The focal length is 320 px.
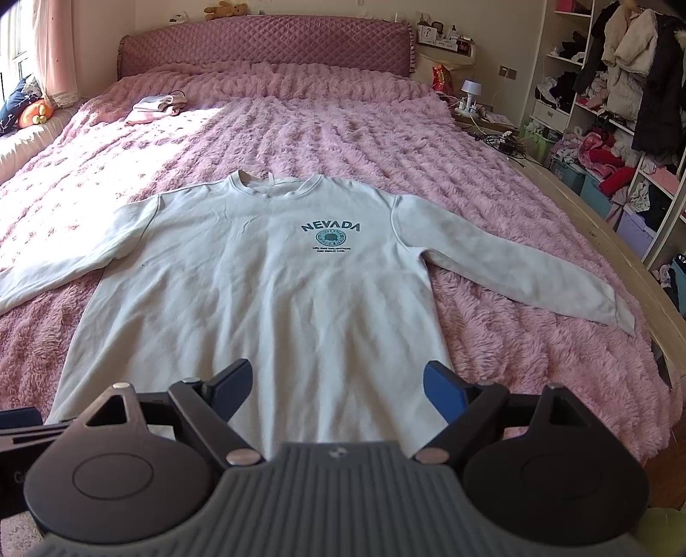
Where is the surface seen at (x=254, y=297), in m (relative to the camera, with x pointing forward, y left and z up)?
(0.387, 0.103, -0.012)

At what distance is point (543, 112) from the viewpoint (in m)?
2.034

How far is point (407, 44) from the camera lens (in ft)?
5.369

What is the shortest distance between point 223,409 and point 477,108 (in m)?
1.900

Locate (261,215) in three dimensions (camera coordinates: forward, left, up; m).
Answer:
(0.537, 0.133, 0.125)

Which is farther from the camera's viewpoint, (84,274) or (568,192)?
(568,192)

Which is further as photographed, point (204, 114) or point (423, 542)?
point (204, 114)

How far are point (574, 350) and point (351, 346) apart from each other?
1.027 feet

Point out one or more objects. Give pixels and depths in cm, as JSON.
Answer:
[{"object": "folded garment", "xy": [156, 107], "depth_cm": 110.6}, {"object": "bed", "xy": [557, 351], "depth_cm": 35.8}]

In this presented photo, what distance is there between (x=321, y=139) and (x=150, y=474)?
0.988 metres

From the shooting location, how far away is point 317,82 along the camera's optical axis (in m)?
1.487

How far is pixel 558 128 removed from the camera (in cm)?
192.1

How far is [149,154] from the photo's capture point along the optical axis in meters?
0.780

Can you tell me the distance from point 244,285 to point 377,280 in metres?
0.179

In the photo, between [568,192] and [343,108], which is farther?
[343,108]

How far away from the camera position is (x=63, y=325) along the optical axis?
311mm

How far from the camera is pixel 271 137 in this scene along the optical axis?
897 mm

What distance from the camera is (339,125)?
101.8 centimetres
